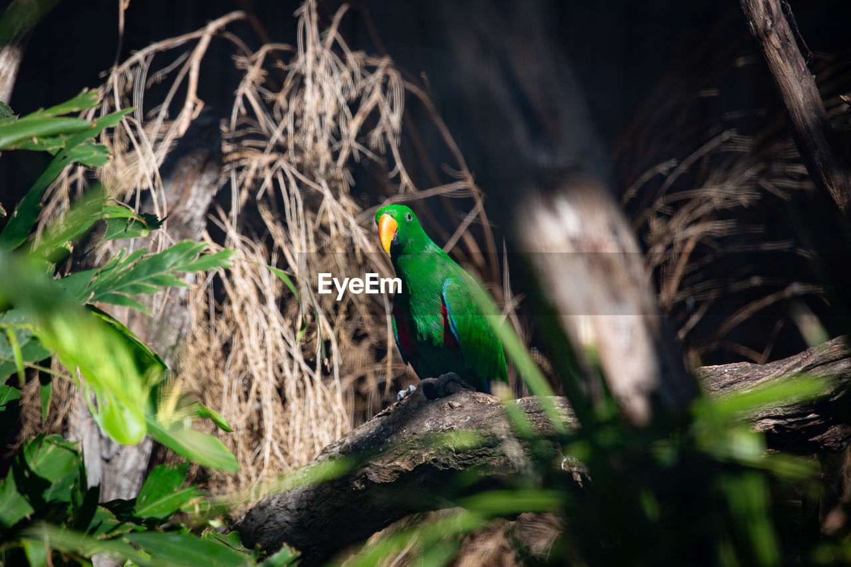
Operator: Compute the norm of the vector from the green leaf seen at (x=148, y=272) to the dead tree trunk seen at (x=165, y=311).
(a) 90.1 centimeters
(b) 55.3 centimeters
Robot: b
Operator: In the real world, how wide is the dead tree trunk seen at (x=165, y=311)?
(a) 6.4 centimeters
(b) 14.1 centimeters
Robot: b
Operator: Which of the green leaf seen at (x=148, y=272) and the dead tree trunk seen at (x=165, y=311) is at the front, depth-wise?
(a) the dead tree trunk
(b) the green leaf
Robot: b
